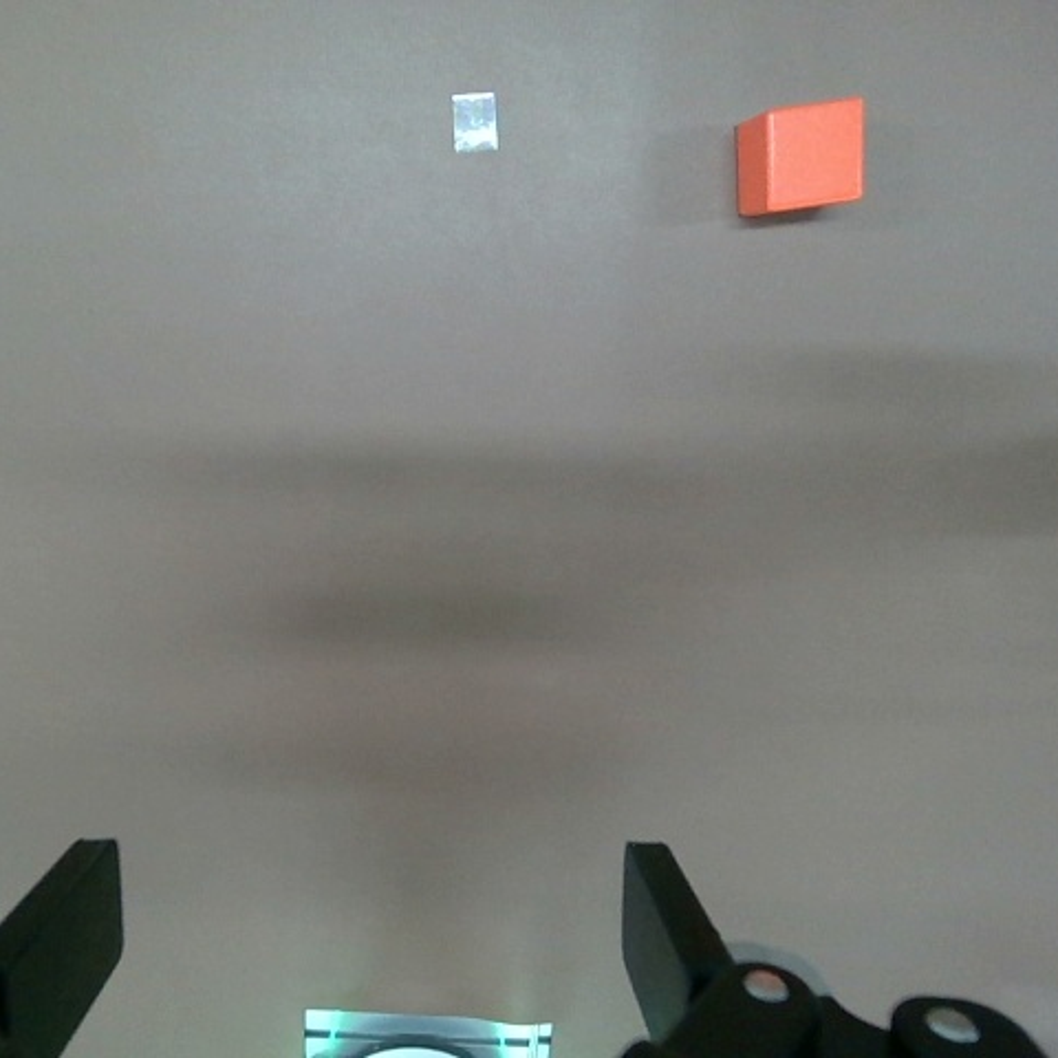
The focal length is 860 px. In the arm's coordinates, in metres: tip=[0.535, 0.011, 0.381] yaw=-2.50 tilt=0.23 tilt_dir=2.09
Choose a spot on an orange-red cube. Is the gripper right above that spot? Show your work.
Orange-red cube: at (801, 153)
Where the gripper would land: (427, 441)
Offset right in the image ≈ 0.200 m
Offset up in the image ≈ 0.158 m
Image right, in the arm's axes = (cos(yaw), sin(yaw)) = (cos(-2.50), sin(-2.50)) = (-0.801, -0.598)
Image up, in the arm's axes = (-sin(yaw), cos(yaw)) = (0.598, -0.801)
Move = offset right * image right + offset up * image up = 0.200 * (-0.801, -0.598) + 0.158 * (0.598, -0.801) = (-0.066, -0.246) m
Target = tip + move = (0.535, 0.011) + (-0.066, -0.246) = (0.469, -0.235) m
Distance to move = sqrt((-0.066)^2 + (-0.246)^2) = 0.255 m
Lined up (within 0.02 m)? 0.255 >= 0.02, so no
